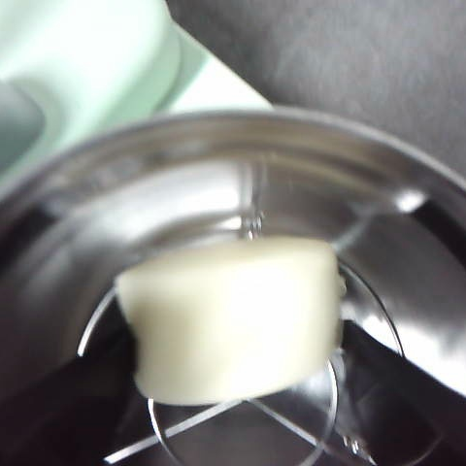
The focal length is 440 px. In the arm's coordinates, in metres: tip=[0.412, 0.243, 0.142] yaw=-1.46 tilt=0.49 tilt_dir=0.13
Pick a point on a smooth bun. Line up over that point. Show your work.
Smooth bun: pixel (232, 320)
Spot straight below the gripper: (242, 336)
Error right in the image ≈ -0.002 m
Error up in the image ≈ 0.006 m
Image right, in the arm's axes = (cos(yaw), sin(yaw)) = (cos(-1.46), sin(-1.46)) = (0.111, -0.994)
Image up, in the arm's axes = (-sin(yaw), cos(yaw)) = (0.994, 0.111)
Move = error right × image right + error up × image up = -0.002 × (0.111, -0.994) + 0.006 × (0.994, 0.111) = (0.006, 0.003) m
Target = tip + move = (0.412, 0.243) + (0.006, 0.003) = (0.418, 0.246) m
Length of the move = √(0.006² + 0.003²) = 0.007 m
Lined up to begin with (within 0.02 m)? 0.007 < 0.02, so yes
